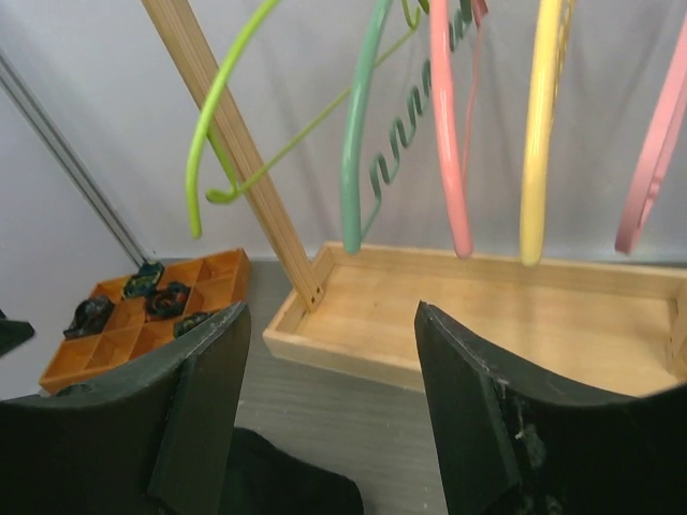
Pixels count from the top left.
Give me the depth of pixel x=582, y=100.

I'd say 0.548 metres.

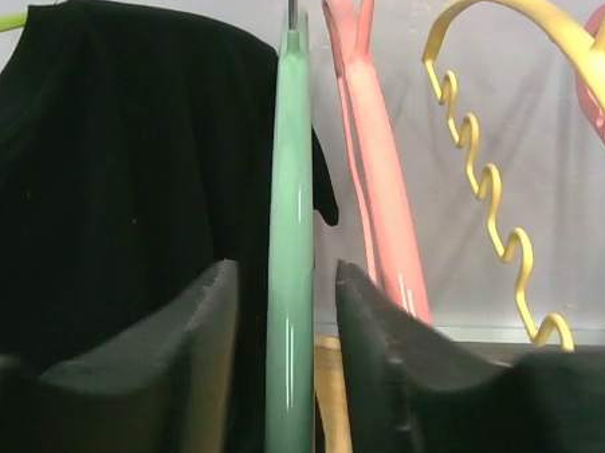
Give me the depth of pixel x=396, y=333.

I'd say 0.092 metres.

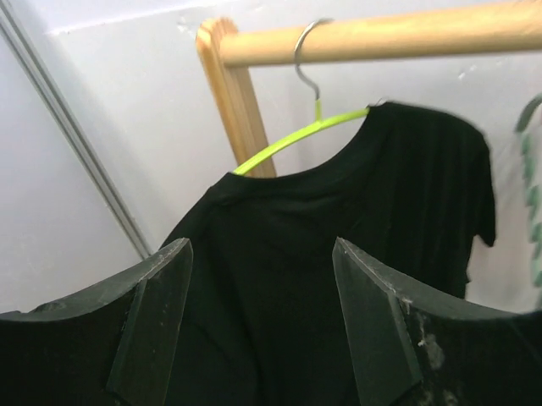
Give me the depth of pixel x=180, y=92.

I'd say 0.586 metres.

